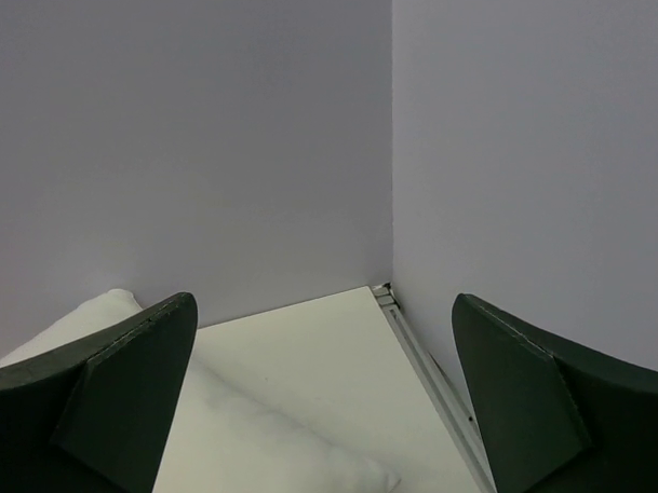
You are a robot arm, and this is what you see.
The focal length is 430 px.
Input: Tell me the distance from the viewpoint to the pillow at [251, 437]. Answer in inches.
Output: About 19.2 in
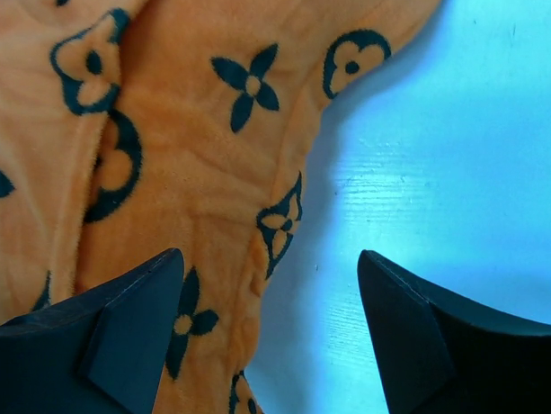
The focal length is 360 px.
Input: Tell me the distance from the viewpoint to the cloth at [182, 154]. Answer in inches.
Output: About 7.5 in
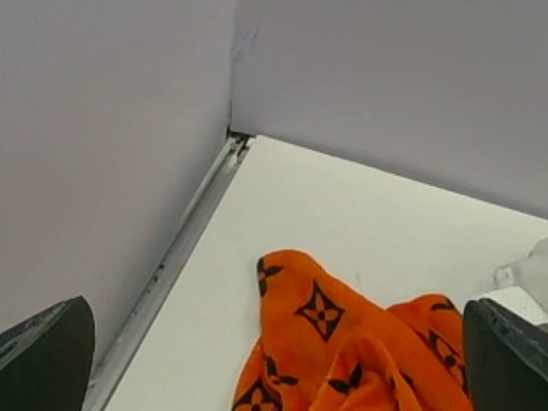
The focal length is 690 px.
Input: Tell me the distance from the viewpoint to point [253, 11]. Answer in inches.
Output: About 32.6 in
